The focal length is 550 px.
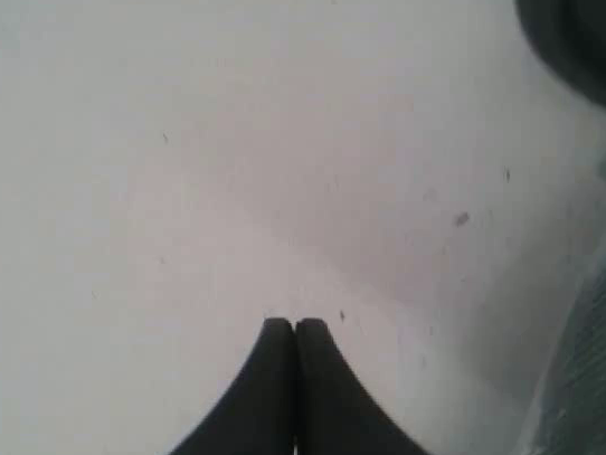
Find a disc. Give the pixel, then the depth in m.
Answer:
(592,25), 0.157 m

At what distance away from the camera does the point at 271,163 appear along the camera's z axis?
0.199 m

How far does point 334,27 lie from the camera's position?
0.642ft

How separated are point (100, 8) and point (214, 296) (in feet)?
0.497

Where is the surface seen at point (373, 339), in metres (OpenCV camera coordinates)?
(0.022, 0.035, 0.175)

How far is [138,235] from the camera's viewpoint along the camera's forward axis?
22.4 cm

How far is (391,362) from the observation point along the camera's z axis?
0.563 ft

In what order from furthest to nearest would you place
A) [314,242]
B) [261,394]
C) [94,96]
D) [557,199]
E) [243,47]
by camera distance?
[94,96] > [243,47] > [314,242] > [557,199] > [261,394]

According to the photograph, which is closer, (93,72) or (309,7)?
(309,7)

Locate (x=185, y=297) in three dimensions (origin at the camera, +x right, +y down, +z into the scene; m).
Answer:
(-0.045, 0.027, 0.209)

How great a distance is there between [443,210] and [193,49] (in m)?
0.124

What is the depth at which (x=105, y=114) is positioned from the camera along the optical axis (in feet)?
0.796

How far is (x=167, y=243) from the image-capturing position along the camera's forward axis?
0.709 ft

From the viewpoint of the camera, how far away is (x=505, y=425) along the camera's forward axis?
157 millimetres

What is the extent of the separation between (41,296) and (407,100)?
0.178 metres

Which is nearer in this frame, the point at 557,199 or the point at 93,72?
the point at 557,199

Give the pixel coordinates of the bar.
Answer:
[600, 405]

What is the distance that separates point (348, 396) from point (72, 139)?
0.211 m

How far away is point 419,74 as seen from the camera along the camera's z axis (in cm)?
17.8
